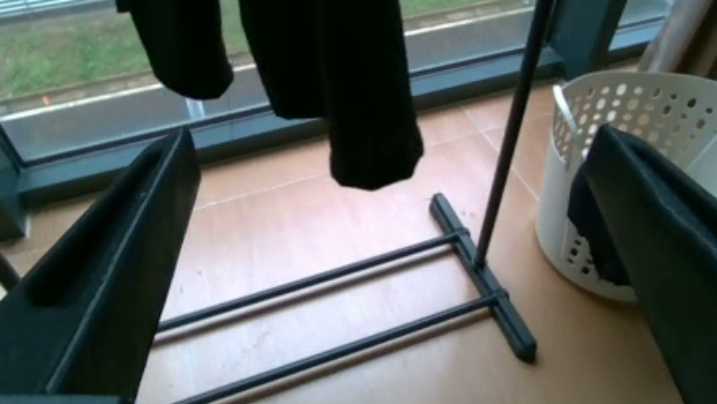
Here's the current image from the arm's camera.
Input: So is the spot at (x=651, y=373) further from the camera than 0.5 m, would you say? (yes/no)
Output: yes
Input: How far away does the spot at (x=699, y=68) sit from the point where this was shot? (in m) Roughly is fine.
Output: 1.5
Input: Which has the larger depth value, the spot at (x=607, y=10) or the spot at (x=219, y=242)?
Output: spot at (x=607, y=10)
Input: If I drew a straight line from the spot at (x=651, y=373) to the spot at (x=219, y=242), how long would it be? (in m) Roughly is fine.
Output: 1.0
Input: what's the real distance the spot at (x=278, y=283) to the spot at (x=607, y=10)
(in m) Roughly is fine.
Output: 1.2
